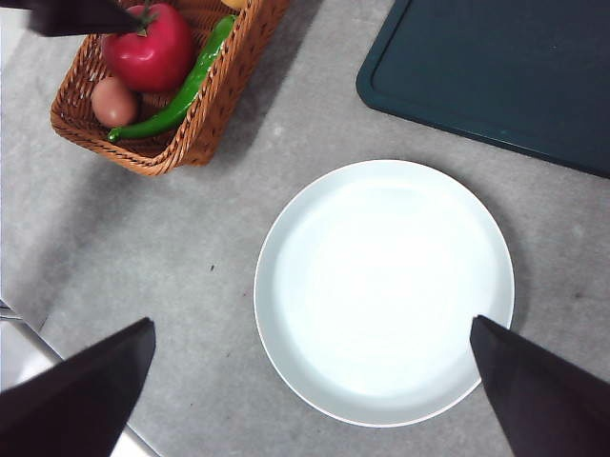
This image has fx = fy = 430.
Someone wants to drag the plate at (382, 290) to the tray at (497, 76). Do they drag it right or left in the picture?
right
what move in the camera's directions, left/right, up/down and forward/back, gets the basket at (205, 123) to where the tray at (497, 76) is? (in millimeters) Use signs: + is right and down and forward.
[+229, -19, -61]
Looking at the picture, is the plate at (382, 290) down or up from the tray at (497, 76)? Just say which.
down
